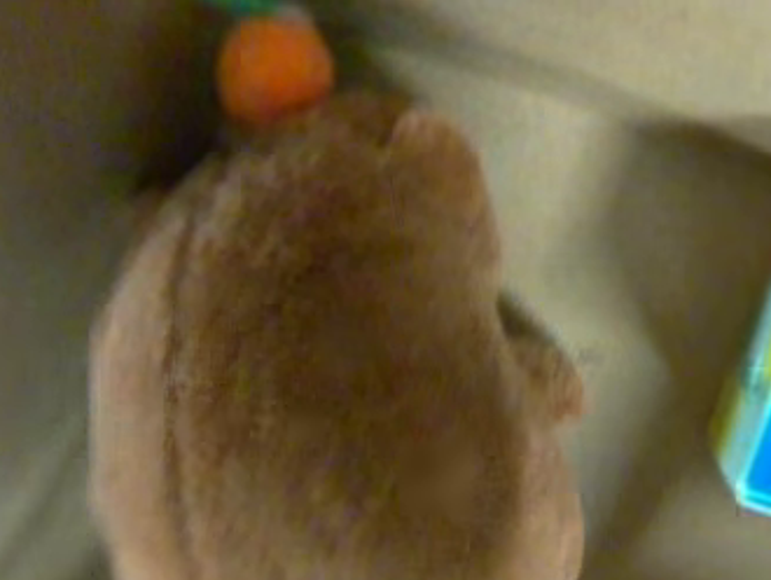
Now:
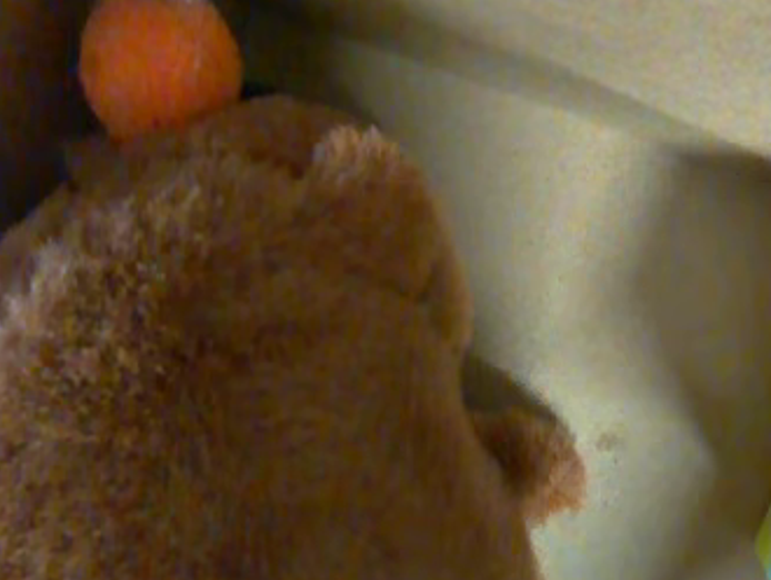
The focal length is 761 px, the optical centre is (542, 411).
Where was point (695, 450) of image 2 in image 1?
[652, 359]
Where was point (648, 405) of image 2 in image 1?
[618, 326]
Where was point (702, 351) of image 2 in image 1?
[658, 282]
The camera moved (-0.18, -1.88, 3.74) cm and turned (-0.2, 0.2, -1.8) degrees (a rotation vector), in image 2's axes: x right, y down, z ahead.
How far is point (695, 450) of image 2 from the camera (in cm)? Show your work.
Match in image 1: (652, 359)
Lens distortion: small
Without the rotation = (652, 359) rotated by (0.2, -0.2, 1.8) degrees = (651, 360)
Parallax in y = 360 - 450 = -90 px
Pixels from centre = 360 - 411 = -51 px
Depth = (focal length * move down - pixels from centre * move ahead) / parallax = (761 * (-1.88) - (-51) * 3.74) / (-90) = (-1430.68 - (-190.74)) / (-90) = -1239.94 / (-90) = 13.8 cm
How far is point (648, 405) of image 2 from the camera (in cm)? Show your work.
Match in image 1: (618, 326)
Lens distortion: small
Without the rotation = (618, 326) rotated by (0.2, -0.2, 1.8) degrees = (618, 326)
Parallax in y = 326 - 405 = -79 px
Pixels from centre = 326 - 411 = -85 px
Depth = (focal length * move down - pixels from centre * move ahead) / parallax = (761 * (-1.88) - (-85) * 3.74) / (-79) = (-1430.68 - (-317.9)) / (-79) = -1112.78 / (-79) = 14.1 cm
